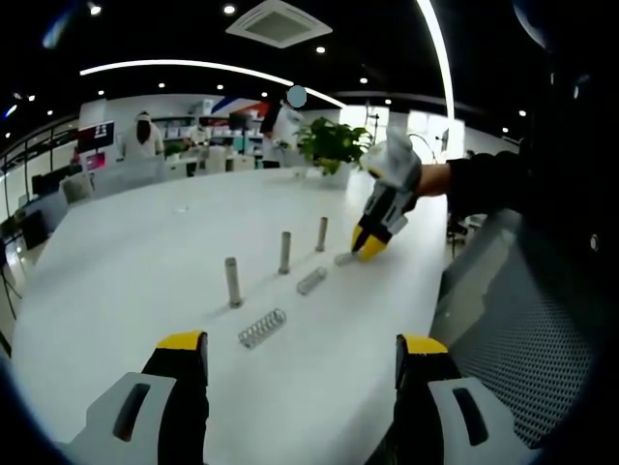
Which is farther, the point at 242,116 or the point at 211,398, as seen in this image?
the point at 242,116

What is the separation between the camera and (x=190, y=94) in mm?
3146

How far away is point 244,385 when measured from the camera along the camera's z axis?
0.128 m

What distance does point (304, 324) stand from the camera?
200mm

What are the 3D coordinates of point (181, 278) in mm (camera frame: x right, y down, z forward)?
(-171, 53, 237)

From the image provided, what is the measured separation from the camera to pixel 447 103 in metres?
2.814

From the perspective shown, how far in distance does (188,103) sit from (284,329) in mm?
5088

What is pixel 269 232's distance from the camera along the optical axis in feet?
1.329

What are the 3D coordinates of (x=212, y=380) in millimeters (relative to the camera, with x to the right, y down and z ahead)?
(-78, 115, 125)

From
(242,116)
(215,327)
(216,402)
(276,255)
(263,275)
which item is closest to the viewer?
(216,402)

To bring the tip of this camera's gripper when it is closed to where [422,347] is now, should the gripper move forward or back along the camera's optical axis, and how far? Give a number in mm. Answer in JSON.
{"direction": "back", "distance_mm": 32}

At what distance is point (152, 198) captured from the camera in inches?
23.33

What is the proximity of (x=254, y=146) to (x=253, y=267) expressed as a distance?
4.242 m

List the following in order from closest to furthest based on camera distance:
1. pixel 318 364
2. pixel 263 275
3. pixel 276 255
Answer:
pixel 318 364
pixel 263 275
pixel 276 255

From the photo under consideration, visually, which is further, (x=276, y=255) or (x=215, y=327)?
(x=276, y=255)

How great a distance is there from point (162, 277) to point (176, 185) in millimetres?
766

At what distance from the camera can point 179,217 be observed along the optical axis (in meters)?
0.440

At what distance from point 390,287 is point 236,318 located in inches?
8.17

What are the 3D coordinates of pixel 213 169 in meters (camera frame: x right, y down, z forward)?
(-1.313, -0.979, 2.530)

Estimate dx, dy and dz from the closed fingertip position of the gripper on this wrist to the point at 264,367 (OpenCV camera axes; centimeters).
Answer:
(-4.0, 5.0, 3.1)

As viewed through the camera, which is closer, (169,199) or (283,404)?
(283,404)

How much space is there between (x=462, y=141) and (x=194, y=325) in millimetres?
5182

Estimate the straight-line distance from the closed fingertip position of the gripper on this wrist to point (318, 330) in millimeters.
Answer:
86

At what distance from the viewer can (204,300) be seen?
0.209 meters

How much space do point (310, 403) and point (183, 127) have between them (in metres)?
4.928

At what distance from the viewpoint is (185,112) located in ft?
10.777

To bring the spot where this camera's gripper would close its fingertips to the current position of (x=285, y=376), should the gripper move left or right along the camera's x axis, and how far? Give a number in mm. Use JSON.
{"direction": "left", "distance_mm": 21}
